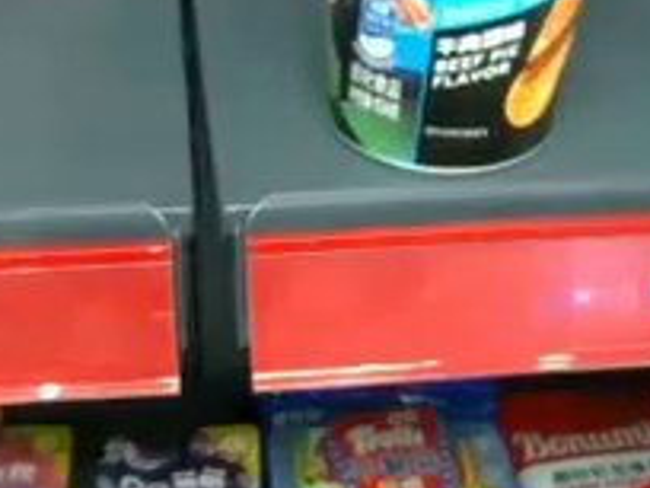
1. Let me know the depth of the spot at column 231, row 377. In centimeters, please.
27.3 centimeters
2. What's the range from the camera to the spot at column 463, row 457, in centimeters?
67.4 centimeters
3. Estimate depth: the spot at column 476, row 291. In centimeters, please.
26.9 centimeters
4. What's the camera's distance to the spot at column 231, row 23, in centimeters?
34.3 centimeters
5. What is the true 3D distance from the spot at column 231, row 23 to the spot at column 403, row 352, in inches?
5.2 inches
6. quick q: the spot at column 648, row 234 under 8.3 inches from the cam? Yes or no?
no
